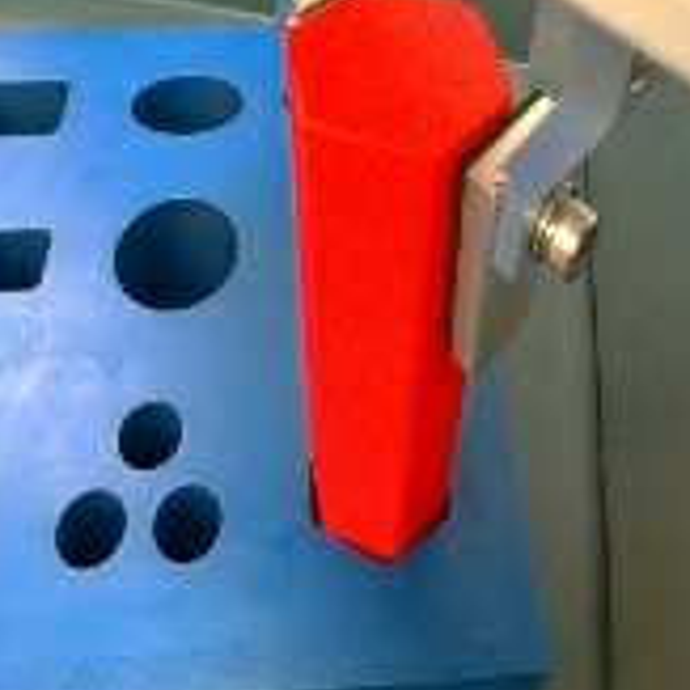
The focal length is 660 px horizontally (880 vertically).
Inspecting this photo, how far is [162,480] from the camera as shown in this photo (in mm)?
195

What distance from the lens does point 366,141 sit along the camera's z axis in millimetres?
112

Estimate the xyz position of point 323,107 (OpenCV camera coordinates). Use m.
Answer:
(-0.004, -0.031, 0.116)

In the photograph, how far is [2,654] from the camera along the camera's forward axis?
6.71 inches

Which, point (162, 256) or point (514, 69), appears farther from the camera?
point (514, 69)

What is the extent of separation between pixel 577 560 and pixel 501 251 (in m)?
0.153

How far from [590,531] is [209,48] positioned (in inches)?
8.86

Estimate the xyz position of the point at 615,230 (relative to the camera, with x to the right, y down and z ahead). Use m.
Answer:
(0.126, -0.040, 0.301)

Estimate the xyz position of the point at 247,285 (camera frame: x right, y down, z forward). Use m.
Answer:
(-0.034, -0.015, 0.234)

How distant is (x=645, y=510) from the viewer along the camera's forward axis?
0.741 ft

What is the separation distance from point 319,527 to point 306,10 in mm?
105

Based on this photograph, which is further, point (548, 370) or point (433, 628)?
point (548, 370)

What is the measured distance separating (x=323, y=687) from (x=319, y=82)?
0.111 meters

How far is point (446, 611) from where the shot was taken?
0.176 m

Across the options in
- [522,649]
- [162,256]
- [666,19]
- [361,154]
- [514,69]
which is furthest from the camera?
[514,69]

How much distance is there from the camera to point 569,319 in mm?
295

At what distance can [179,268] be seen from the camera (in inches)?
10.71

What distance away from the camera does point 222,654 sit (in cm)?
17.1

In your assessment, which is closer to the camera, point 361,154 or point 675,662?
point 361,154

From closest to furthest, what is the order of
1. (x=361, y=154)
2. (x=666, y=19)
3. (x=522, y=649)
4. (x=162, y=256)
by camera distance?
(x=666, y=19) → (x=361, y=154) → (x=522, y=649) → (x=162, y=256)

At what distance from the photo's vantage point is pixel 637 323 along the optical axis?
0.876ft

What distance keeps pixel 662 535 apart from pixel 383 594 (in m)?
0.105

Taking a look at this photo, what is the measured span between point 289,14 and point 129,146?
0.520ft
